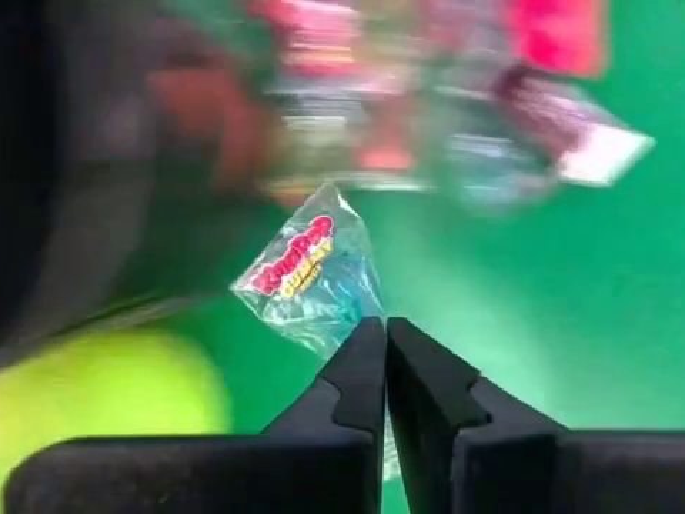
Looking through the camera, the surface at (612, 207) is about 20.7 centimetres away.
Measured from the camera, the surface at (625, 146) is 20.3 centimetres away.
In this image, the depth of the surface at (650, 83) is roughly 20.0 centimetres.
For the surface at (386, 90) versus the surface at (488, 480), the deeper object is the surface at (386, 90).
